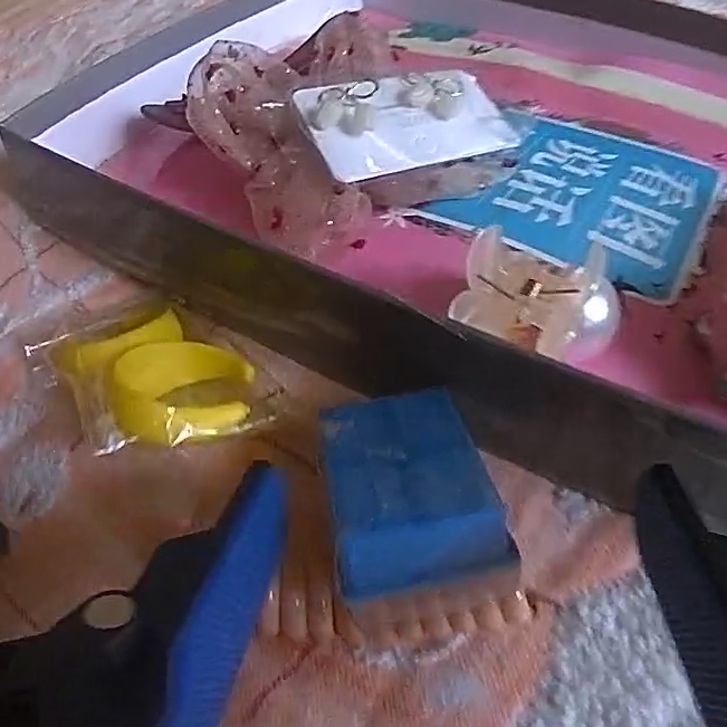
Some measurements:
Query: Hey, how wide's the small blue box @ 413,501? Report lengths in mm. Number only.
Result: 29
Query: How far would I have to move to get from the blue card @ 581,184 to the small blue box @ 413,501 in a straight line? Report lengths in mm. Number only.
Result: 143
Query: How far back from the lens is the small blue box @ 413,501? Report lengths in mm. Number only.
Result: 115
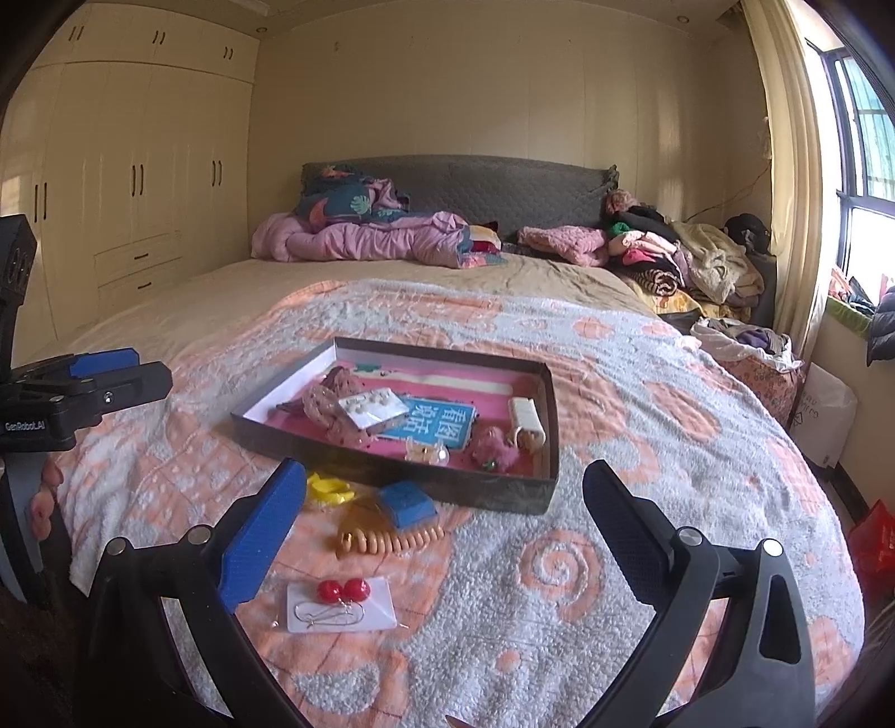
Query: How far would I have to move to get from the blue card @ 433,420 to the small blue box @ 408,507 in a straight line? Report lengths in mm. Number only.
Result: 148
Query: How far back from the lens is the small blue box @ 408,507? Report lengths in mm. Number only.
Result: 220
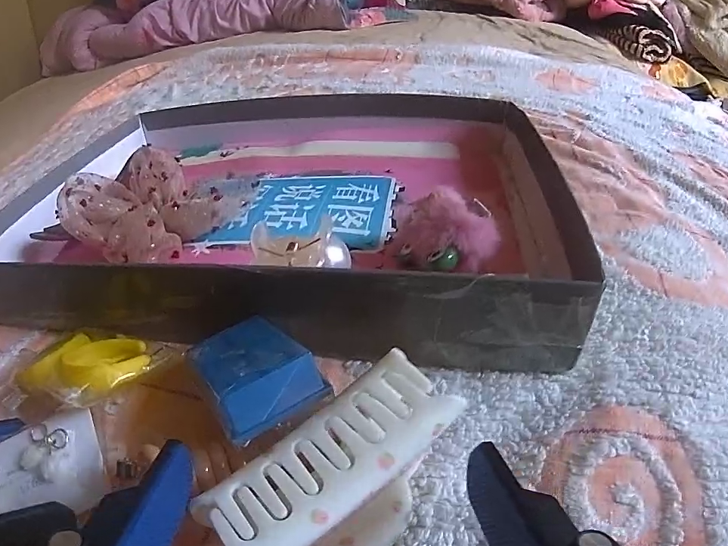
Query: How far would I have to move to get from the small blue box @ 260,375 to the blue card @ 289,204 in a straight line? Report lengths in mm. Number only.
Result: 148
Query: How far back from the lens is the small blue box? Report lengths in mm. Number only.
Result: 124
